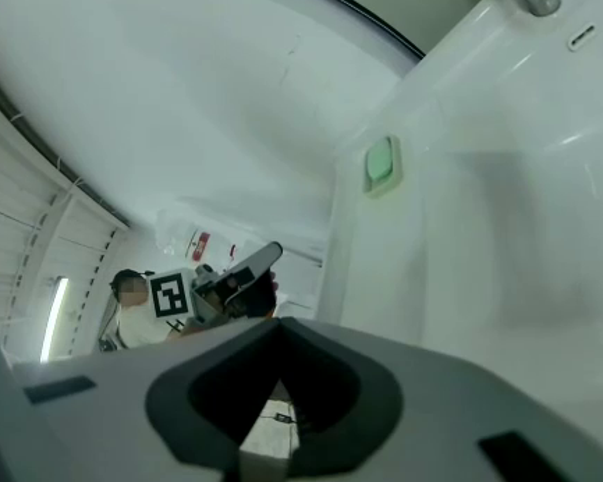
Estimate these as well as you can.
Work out whether pixel [414, 259] or pixel [346, 95] is the more distant one.
Pixel [346, 95].
Estimate how far from the lens pixel [396, 316] is.
27.1 centimeters.
Say whether pixel [243, 67] sits closer to the lens than pixel [240, 223] does.
Yes.
What distance is the dish at pixel [382, 165] from the camera at?
36.2 centimeters.
Compute the depth of pixel [432, 187] in camera coordinates.
29.0 centimeters.
how far away is pixel [361, 59] from the camera in this shot
28.6 centimeters.
The dish at pixel [382, 165] is how far from pixel [396, 316]?
25.6 centimeters.
